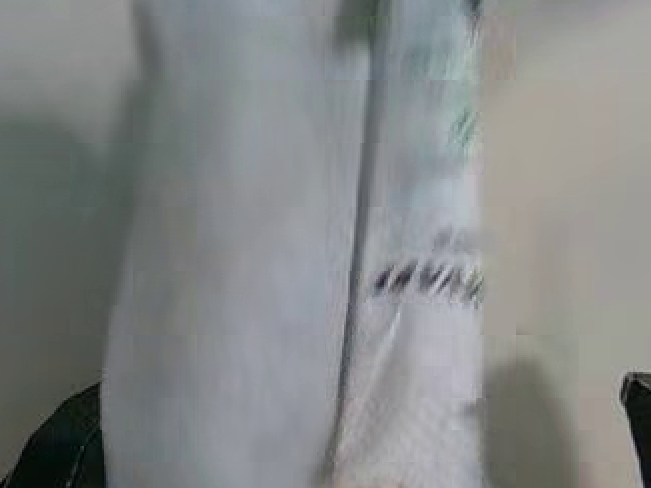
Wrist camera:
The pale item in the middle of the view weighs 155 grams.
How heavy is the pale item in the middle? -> The pale item weighs 155 grams.
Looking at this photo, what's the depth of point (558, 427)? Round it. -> 12 centimetres.
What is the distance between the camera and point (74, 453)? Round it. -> 7 centimetres.
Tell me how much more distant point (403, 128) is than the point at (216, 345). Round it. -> 3 centimetres.
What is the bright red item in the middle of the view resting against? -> The item in the middle is whitish-grey, not red.
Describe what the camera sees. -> A pale, whitish-grey item that looks like cloth fills the middle of the view, with a dark line running down it and a row of short dark marks to the right. Behind it is a plain greyish-beige surface with soft shadows. Dark parts, probably of the gripper, show at the lower left and right edges.
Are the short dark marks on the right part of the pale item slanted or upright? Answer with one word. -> Slanted
